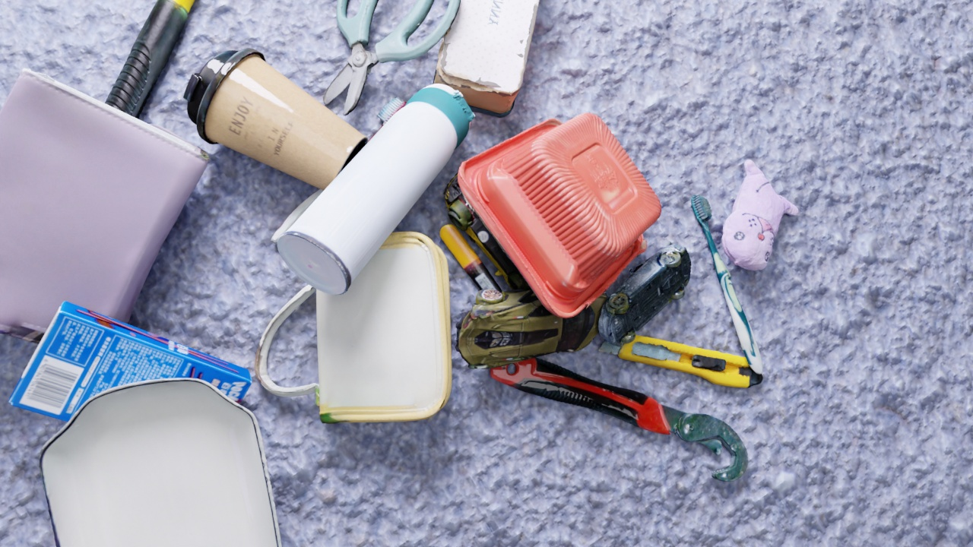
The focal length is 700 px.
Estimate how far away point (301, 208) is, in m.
0.654
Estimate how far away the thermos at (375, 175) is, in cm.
60.7
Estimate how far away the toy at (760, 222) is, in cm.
70.4
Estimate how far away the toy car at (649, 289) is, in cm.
67.2
